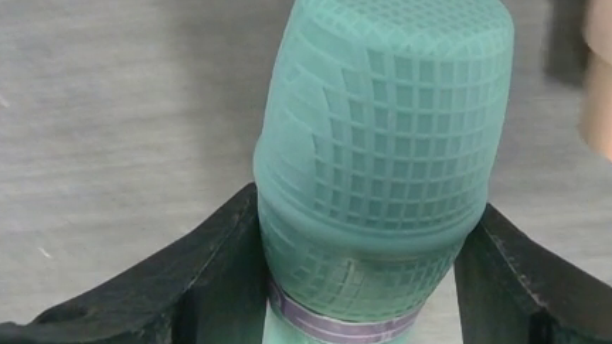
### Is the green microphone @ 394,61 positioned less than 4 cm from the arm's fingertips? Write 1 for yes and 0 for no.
0

